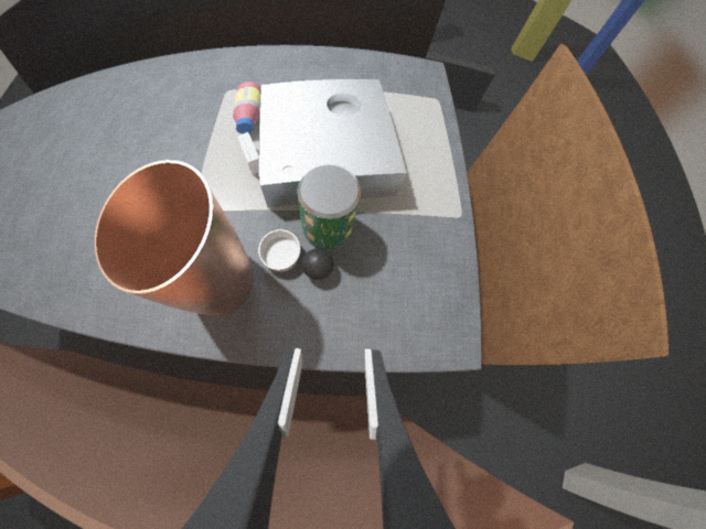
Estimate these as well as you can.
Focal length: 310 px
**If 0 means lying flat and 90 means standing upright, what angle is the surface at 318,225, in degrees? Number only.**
90

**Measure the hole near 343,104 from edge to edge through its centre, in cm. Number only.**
5

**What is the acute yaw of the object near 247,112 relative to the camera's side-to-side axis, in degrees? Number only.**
84

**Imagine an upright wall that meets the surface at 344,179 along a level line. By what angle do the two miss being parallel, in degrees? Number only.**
89

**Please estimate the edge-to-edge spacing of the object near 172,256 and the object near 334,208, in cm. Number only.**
8

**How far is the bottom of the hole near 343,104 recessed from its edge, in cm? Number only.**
2

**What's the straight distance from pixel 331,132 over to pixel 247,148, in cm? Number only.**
13

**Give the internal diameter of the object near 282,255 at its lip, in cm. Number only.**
5

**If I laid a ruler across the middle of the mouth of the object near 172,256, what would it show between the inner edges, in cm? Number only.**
12

